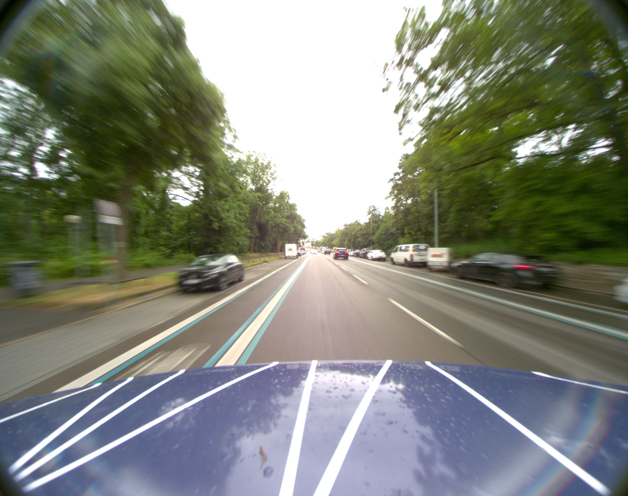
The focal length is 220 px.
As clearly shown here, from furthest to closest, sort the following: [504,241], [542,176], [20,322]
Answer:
[504,241]
[542,176]
[20,322]

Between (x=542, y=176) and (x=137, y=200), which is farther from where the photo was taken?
(x=137, y=200)

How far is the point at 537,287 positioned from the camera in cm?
820

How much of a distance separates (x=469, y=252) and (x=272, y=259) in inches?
878

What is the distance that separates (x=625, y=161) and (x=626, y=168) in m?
0.31

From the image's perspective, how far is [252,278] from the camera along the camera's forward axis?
13.5 m

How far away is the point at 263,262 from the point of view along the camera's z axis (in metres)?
25.1

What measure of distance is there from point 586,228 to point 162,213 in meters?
27.0

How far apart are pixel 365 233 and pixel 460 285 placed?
34.1 m

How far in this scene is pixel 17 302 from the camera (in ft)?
19.8

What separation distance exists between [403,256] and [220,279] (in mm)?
16085

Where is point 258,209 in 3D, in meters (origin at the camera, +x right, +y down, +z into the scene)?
(-11.71, -8.44, 45.87)

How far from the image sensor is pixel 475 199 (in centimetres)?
1901

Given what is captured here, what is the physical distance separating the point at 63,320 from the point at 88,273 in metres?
8.00

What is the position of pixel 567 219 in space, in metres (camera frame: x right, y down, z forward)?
(11.88, -1.44, 10.40)

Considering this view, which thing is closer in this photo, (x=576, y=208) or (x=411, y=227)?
(x=576, y=208)

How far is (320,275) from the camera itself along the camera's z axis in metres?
13.4

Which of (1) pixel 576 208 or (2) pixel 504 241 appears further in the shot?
(2) pixel 504 241

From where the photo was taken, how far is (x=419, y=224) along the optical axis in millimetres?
25234

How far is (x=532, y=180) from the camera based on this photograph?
11.2 m

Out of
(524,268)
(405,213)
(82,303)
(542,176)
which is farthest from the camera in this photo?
(405,213)

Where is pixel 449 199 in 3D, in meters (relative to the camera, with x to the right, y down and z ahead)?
(12.37, -4.68, 20.34)

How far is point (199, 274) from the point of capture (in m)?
8.12
